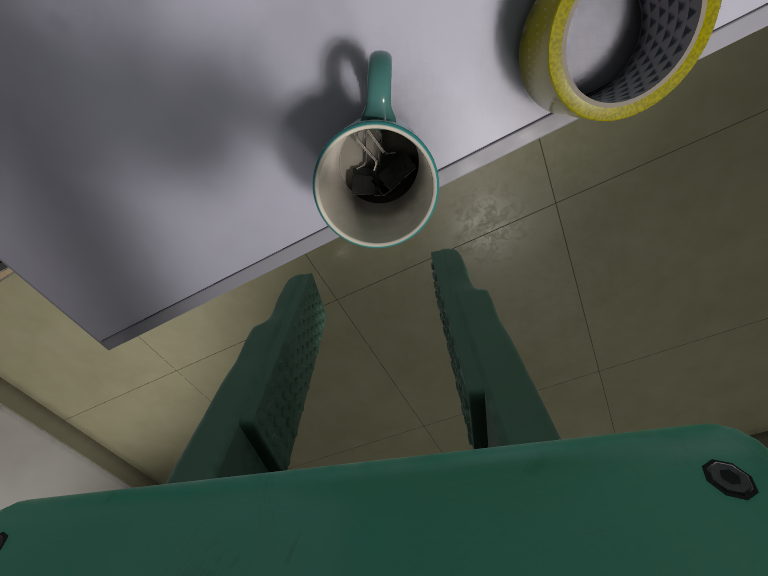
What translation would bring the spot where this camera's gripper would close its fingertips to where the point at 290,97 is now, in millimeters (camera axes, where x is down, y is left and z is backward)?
(-147, 72, -125)

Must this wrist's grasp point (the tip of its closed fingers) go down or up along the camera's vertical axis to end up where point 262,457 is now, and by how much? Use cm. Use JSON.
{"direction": "down", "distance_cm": 4.7}

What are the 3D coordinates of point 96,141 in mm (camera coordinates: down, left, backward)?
(-126, 246, -290)

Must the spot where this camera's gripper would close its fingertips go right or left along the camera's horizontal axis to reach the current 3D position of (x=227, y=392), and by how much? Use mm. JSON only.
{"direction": "left", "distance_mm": 35}

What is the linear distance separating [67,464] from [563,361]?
2277 millimetres

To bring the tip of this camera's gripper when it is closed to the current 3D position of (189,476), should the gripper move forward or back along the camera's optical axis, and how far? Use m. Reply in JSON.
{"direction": "back", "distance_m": 0.082}

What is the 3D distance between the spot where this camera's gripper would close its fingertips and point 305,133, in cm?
19.6

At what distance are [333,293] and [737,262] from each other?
55.07 inches

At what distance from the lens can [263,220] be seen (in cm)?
32.4

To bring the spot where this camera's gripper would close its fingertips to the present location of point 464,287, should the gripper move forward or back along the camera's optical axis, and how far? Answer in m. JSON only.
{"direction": "back", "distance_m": 0.044}

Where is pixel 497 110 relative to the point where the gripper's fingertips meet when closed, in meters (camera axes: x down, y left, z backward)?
(-0.138, -0.095, -0.128)

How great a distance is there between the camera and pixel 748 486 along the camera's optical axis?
3.5 centimetres

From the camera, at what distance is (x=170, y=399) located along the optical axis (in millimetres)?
1534

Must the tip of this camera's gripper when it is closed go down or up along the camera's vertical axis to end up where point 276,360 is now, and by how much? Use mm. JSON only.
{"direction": "down", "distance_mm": 26}

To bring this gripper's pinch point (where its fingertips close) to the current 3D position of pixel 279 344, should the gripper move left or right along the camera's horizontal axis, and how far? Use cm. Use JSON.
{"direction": "left", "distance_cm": 2.7}

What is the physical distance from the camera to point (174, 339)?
53.33 inches

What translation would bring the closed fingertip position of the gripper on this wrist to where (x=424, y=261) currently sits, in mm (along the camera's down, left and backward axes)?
(-85, -143, -1019)

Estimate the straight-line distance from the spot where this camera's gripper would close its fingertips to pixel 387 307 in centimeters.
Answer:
112.1

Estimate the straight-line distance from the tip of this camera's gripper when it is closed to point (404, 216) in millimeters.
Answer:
124

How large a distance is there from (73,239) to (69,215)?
0.085 feet
